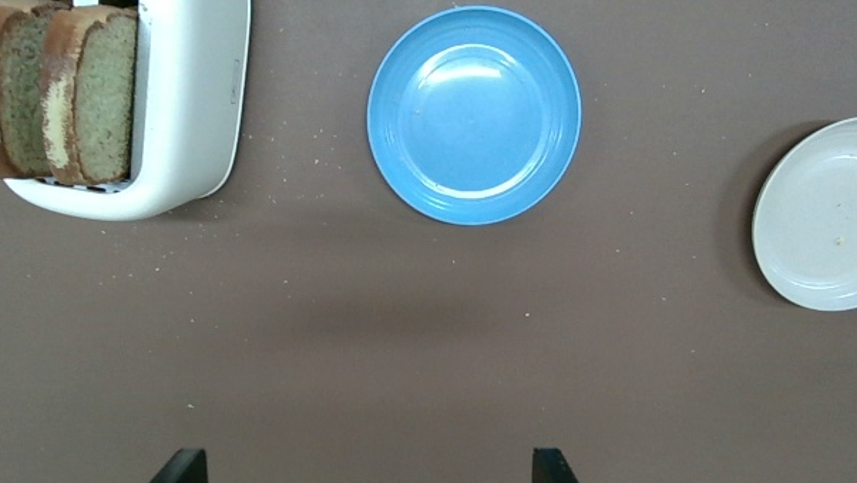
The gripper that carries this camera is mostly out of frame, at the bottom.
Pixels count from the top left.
Distance from the fingertips to the slice at (90, 44): 11.1 inches.
The along-axis distance from the fingertips to the blue plate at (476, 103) works out to 14.8 inches.
For the TCP to aim directly at the blue plate, the required in-plane correction is 3.0 inches to the right and 6.7 inches up.
